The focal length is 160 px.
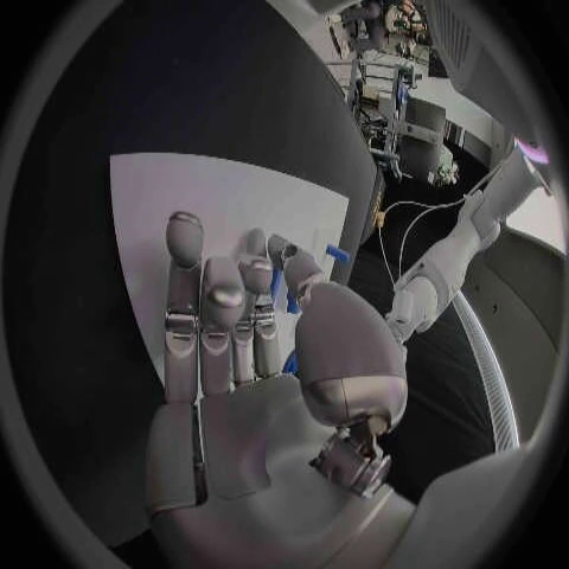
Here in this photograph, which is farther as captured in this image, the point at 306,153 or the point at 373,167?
the point at 373,167

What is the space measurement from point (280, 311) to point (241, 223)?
0.123 m

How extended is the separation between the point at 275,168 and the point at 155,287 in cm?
12.0

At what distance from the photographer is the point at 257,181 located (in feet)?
0.372

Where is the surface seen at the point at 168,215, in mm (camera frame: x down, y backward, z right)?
(-31, -73, -62)

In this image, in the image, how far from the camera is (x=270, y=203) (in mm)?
132

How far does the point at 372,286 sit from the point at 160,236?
242.9cm

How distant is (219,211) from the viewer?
9.8 cm

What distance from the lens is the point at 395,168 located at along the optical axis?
90.2cm

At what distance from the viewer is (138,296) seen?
0.072 metres

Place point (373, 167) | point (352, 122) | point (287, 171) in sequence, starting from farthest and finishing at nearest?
point (373, 167), point (352, 122), point (287, 171)

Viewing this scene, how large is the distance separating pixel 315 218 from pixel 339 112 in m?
0.138

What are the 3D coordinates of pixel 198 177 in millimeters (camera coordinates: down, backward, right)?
(-50, -78, -48)

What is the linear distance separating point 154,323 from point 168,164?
8.0 centimetres

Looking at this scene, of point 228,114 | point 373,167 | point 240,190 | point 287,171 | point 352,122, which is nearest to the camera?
point 228,114

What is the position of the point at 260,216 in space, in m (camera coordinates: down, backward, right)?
(-0.045, -0.128, -0.017)

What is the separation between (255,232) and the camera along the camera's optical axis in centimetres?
13.0

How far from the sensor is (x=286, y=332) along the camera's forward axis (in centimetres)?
26.0

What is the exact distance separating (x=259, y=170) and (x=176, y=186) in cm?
6.3

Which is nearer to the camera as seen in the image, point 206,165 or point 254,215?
point 206,165

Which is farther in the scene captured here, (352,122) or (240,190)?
(352,122)

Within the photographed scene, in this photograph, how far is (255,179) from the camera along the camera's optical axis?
111 mm

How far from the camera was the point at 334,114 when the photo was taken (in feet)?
0.532
